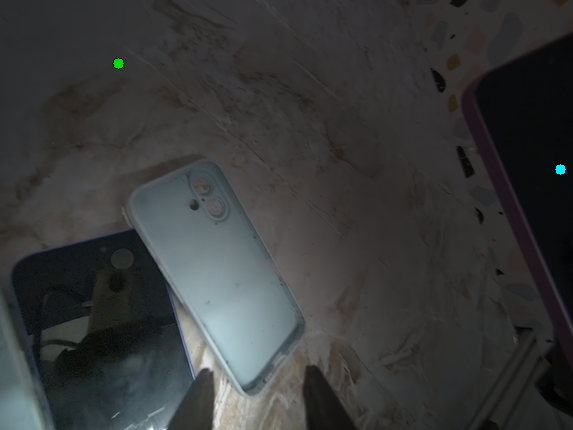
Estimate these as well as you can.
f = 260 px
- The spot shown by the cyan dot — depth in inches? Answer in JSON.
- {"answer_in": 5.2}
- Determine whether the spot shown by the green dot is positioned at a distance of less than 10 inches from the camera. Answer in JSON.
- {"answer": true}
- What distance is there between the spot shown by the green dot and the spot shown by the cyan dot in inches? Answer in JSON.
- {"answer_in": 10.1}
